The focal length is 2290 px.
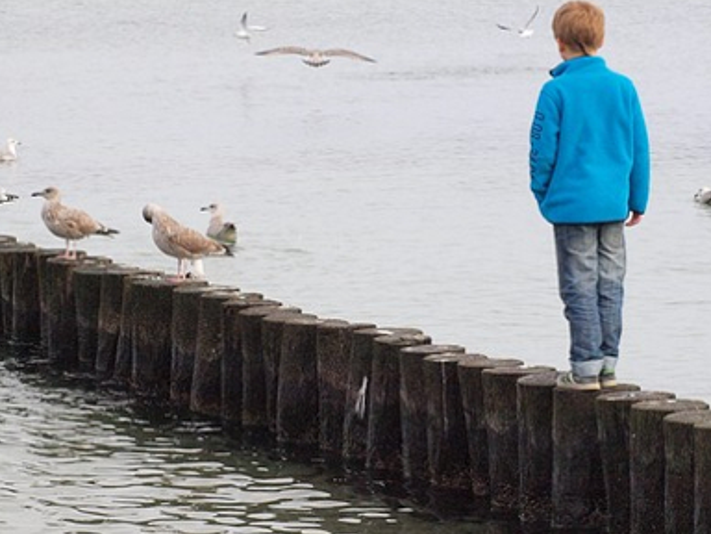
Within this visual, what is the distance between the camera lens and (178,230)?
1826cm

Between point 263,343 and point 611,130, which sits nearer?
point 611,130

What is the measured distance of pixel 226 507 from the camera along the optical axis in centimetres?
1308

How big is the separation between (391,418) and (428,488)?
54 cm

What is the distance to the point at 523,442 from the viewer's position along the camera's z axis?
12296 mm

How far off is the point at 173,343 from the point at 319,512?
2978mm

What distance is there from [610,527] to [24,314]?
7152 millimetres

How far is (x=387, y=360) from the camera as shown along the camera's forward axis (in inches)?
524

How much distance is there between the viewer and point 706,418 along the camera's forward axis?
37.3 ft

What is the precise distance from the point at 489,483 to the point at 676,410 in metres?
1.61

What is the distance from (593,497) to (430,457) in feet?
4.36

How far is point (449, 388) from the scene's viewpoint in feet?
42.1

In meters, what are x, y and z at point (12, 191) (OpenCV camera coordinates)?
(-5.12, -1.12, 34.34)

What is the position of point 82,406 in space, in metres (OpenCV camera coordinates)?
(-1.87, 0.96, 15.72)

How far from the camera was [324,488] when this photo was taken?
13.4 meters

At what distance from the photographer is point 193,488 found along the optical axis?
44.3 feet

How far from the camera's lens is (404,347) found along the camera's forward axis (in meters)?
13.2

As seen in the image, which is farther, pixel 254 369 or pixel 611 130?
pixel 254 369

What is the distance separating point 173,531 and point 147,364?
343 cm

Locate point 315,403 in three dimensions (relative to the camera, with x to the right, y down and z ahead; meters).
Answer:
(-0.25, 0.85, 14.22)
